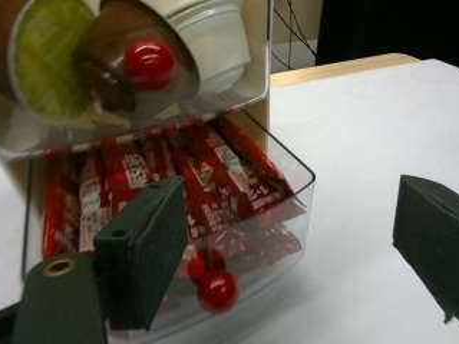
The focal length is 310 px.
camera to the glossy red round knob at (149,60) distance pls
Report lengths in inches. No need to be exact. 4 inches.
